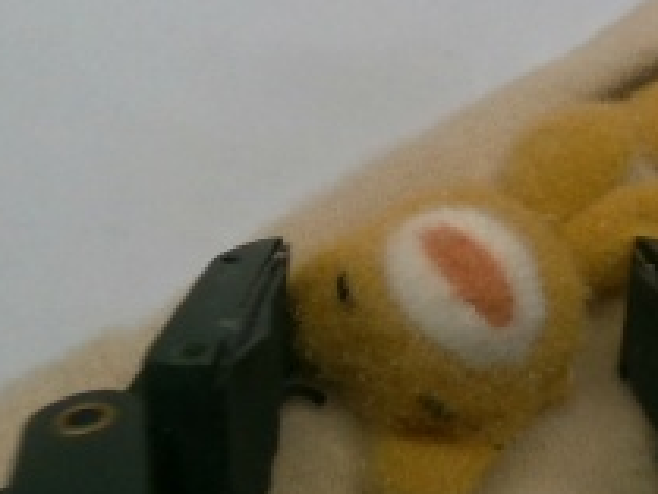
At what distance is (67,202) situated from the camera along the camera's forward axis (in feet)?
0.460

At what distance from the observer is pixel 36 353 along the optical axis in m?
0.122

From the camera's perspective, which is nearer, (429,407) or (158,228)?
(429,407)

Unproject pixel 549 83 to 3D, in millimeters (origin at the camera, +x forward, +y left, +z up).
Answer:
(124, -41, 31)

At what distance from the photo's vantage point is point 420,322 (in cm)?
8.3

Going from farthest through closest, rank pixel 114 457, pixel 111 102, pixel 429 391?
pixel 111 102
pixel 429 391
pixel 114 457

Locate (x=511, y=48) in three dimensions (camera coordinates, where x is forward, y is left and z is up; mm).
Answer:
(157, -43, 47)

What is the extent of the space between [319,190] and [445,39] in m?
0.053

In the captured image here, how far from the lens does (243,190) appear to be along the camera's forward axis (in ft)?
0.457

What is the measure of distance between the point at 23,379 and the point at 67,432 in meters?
0.056

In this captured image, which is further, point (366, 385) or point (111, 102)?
point (111, 102)

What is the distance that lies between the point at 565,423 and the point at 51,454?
0.064m

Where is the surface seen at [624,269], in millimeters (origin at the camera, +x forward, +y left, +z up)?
(96, -43, -3)

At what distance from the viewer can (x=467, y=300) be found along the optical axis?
0.083 metres

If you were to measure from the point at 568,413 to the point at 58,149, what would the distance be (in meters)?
0.114

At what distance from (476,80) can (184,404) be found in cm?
11.0

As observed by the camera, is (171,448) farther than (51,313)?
No

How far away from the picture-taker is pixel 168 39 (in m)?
0.164

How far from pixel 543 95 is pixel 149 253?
0.079 meters

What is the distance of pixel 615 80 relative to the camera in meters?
0.125

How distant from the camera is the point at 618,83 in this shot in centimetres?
12.5

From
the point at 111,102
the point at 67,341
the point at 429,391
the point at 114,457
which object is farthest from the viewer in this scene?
the point at 111,102

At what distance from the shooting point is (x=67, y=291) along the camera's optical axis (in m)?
0.129
